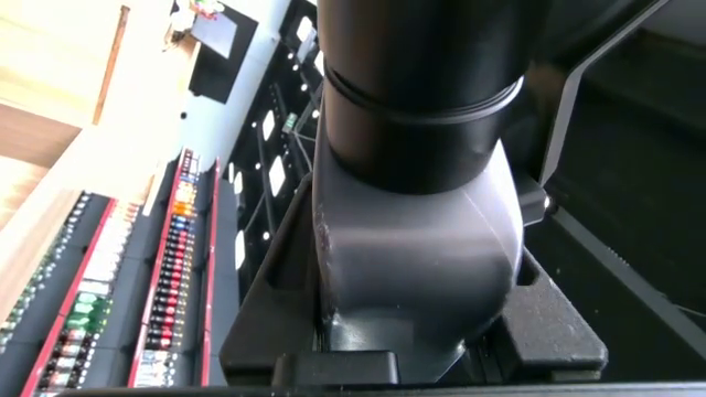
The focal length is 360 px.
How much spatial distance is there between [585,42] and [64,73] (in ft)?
3.581

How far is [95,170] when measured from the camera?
938mm

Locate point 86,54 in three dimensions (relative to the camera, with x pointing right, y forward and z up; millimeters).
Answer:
(-637, 863, 344)

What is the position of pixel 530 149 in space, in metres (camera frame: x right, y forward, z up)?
(0.106, 0.214, 0.028)

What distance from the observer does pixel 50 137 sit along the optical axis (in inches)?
36.61

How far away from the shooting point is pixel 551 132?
0.203m

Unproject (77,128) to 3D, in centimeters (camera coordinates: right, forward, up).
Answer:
(-71.6, 93.9, 18.1)

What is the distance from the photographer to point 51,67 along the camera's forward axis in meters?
0.857

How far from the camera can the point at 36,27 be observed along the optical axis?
809mm

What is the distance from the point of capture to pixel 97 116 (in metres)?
0.941

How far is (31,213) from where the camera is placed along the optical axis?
0.641 m

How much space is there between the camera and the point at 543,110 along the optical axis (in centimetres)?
19.8

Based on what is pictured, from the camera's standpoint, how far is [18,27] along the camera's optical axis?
0.800 meters
